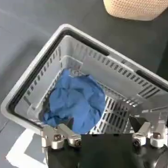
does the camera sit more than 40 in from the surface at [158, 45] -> no
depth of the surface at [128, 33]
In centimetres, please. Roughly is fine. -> 76 cm
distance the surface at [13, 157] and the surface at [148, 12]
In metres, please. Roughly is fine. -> 0.85 m
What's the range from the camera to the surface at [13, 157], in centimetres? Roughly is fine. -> 48 cm
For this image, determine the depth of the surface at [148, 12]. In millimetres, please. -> 751 mm
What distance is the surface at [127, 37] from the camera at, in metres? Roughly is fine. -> 0.75 m
